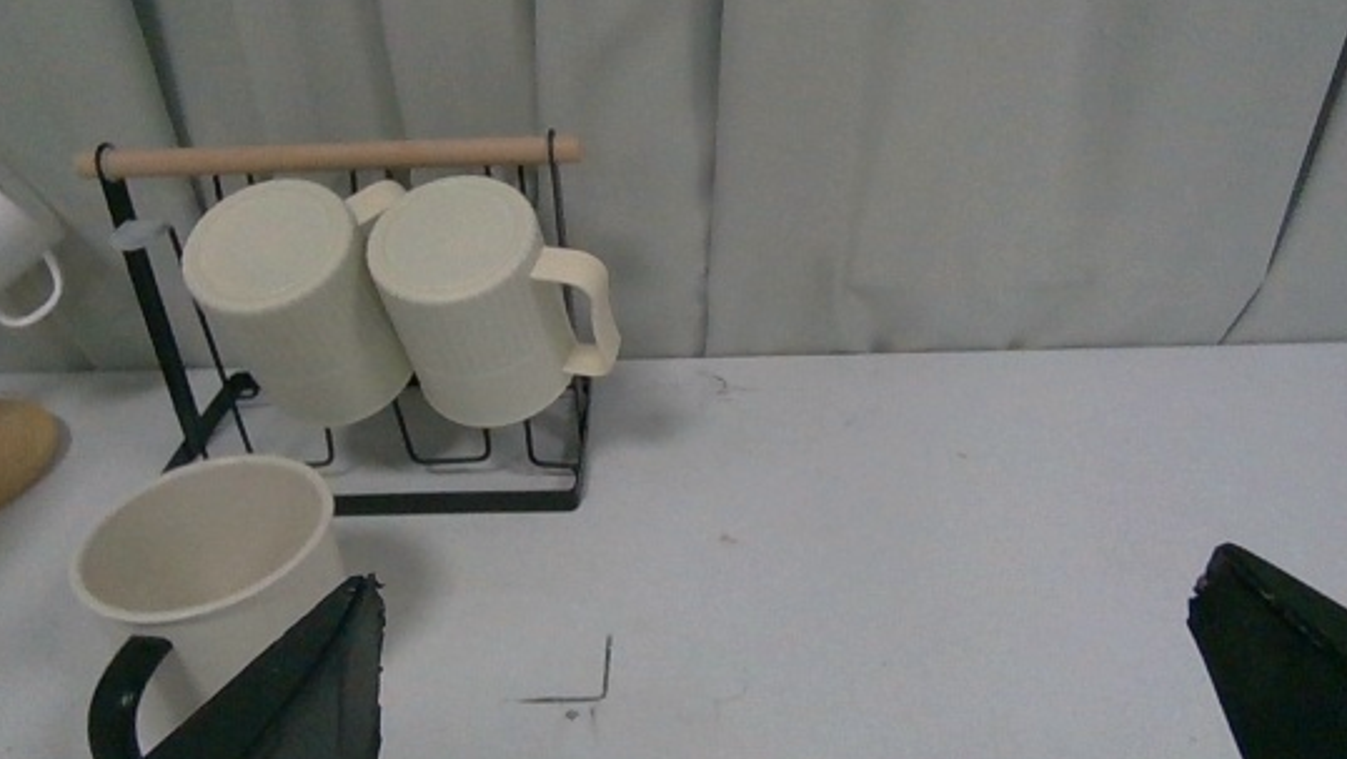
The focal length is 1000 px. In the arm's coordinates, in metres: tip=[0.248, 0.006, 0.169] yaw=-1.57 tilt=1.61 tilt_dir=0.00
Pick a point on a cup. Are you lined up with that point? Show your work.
Cup: pixel (469, 276)
Spot straight below the gripper: below the image
Offset right in the image ≈ -0.093 m
Offset up in the image ≈ 0.304 m
Image right, in the arm's axes = (cos(yaw), sin(yaw)) = (cos(-1.57), sin(-1.57)) = (0.001, -1.000)
Image up, in the arm's axes = (-sin(yaw), cos(yaw)) = (1.000, 0.001)
Move = offset right · image right + offset up · image up = -0.093 · (0.001, -1.000) + 0.304 · (1.000, 0.001) = (0.304, 0.093) m
Goal = tip + move = (0.248, 0.006) + (0.304, 0.093) = (0.552, 0.099) m
Distance to move = √(0.304² + 0.093²) = 0.318 m
Lined up (within 0.02 m)? 0.318 ≥ 0.02, so no
